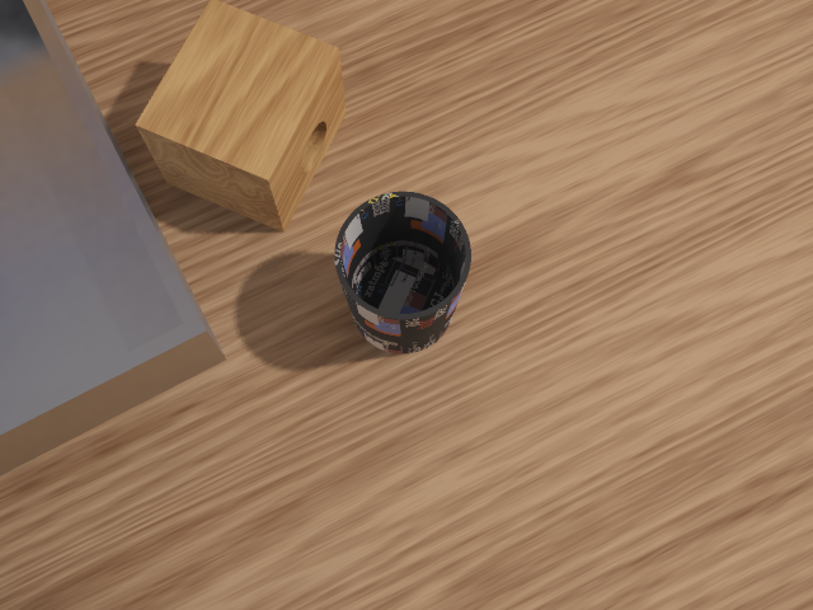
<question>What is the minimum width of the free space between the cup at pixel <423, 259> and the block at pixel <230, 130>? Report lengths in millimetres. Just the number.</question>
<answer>37</answer>
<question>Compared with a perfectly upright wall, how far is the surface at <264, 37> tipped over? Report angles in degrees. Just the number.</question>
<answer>90</answer>
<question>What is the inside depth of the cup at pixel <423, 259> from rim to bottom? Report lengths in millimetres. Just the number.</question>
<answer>56</answer>
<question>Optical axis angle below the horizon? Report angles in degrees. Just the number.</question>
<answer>72</answer>
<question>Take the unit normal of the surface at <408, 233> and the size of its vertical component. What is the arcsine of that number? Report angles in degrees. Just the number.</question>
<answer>3</answer>
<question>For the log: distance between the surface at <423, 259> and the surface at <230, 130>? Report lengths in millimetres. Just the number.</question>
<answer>97</answer>
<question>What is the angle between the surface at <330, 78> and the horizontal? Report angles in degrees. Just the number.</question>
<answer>89</answer>
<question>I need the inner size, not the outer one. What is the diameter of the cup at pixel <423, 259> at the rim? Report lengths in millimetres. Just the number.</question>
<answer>46</answer>
